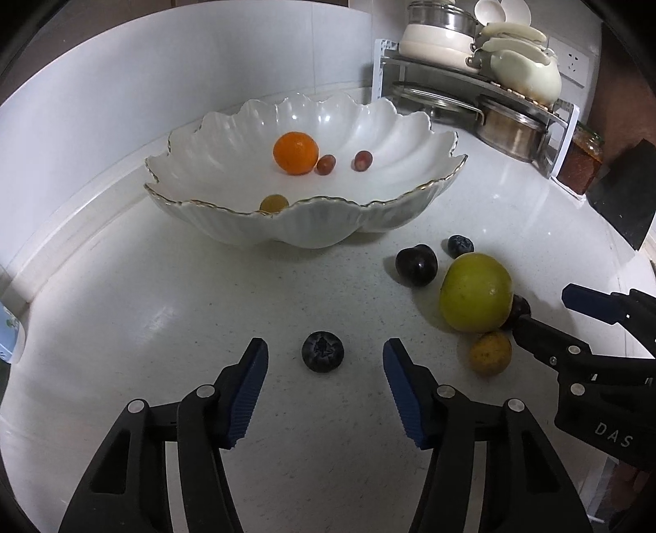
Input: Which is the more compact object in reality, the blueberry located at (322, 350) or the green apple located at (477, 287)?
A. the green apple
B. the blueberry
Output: B. the blueberry
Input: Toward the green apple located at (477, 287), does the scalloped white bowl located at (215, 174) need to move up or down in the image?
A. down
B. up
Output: A. down
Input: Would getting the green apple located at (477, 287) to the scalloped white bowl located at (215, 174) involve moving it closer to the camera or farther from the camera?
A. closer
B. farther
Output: B. farther
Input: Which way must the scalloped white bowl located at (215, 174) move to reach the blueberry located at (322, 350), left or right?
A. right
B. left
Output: A. right
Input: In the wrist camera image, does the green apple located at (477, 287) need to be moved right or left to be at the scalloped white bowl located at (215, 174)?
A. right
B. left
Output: B. left
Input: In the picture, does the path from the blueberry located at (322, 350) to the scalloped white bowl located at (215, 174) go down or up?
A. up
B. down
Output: A. up
